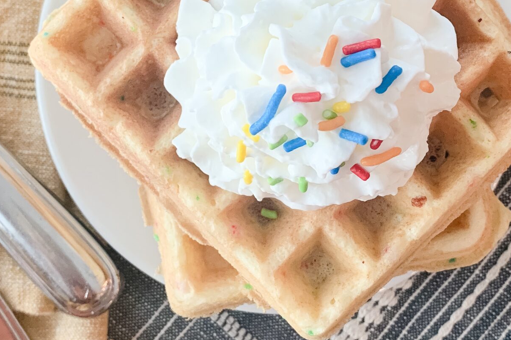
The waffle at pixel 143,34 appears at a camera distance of 35.7 cm.
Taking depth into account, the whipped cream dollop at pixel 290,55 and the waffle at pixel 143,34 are 5.7 cm apart.
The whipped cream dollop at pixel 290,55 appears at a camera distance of 32.2 cm.
